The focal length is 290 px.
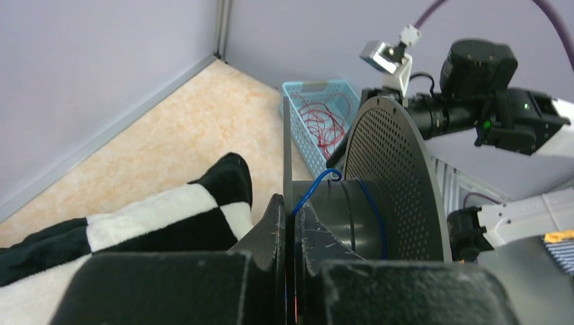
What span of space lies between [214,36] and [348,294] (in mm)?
951

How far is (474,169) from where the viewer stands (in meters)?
0.849

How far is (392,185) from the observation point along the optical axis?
0.159 metres

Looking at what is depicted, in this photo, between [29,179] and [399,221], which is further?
[29,179]

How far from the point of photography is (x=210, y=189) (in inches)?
16.39

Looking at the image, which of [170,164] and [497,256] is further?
[497,256]

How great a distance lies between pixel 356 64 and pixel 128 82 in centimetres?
56.3

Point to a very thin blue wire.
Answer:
[371, 203]

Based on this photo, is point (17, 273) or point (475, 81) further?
point (475, 81)

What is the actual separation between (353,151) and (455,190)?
73.0 centimetres

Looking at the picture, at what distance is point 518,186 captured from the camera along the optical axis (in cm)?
82.8

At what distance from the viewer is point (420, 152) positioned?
135 millimetres

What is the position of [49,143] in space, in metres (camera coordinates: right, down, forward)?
(-0.443, -0.034, 0.527)

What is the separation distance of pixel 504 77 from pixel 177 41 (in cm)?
68.7

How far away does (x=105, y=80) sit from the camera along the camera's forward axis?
0.573 meters

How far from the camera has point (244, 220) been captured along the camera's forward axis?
411 millimetres

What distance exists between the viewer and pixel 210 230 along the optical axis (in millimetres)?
370

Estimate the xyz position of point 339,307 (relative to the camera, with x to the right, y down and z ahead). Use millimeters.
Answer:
(5, 16, 33)
